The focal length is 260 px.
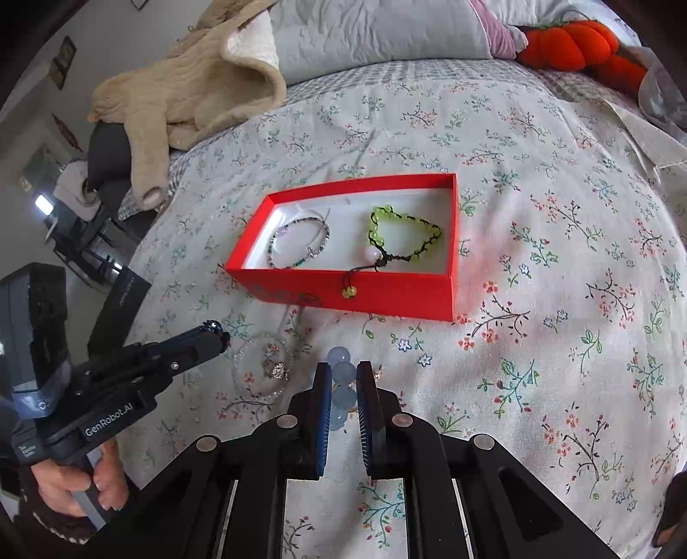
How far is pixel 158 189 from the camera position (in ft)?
2.108

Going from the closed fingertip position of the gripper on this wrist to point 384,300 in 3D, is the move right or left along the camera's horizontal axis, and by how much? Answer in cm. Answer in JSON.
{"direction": "right", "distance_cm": 2.5}

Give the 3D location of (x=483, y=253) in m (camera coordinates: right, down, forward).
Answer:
(0.112, -0.040, 0.190)

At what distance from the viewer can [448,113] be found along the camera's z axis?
0.973 ft

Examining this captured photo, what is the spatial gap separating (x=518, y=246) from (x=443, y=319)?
92 millimetres

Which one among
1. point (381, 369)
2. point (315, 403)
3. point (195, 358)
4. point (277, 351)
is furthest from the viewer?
point (277, 351)

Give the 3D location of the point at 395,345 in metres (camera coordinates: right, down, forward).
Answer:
(0.036, 0.030, 0.181)

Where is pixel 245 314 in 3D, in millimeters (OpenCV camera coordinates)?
(-99, 11, 251)

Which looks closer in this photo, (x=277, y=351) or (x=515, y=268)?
(x=515, y=268)

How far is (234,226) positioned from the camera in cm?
33.1

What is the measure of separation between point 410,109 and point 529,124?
18.4cm

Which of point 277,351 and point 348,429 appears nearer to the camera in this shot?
point 348,429

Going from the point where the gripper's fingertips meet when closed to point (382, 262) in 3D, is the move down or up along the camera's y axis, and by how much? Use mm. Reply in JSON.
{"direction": "up", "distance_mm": 62}

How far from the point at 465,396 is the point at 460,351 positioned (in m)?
0.032

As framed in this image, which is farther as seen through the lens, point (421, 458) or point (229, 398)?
point (229, 398)

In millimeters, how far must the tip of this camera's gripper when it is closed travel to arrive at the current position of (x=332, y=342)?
69

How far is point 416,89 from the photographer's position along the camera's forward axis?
31.3cm

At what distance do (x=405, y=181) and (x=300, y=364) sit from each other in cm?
16.2

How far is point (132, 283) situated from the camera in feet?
1.103

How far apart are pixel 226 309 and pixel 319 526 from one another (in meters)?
0.225

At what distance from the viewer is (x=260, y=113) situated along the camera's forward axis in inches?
16.59

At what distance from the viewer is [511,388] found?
5.50 inches

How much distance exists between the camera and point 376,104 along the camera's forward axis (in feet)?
1.114

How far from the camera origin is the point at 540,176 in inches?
7.69

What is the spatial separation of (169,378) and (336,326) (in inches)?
4.93

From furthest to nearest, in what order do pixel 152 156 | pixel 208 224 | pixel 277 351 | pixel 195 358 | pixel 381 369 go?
pixel 152 156 → pixel 208 224 → pixel 277 351 → pixel 381 369 → pixel 195 358

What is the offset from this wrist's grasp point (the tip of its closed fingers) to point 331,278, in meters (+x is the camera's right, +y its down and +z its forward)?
(-0.009, -0.051, 0.034)
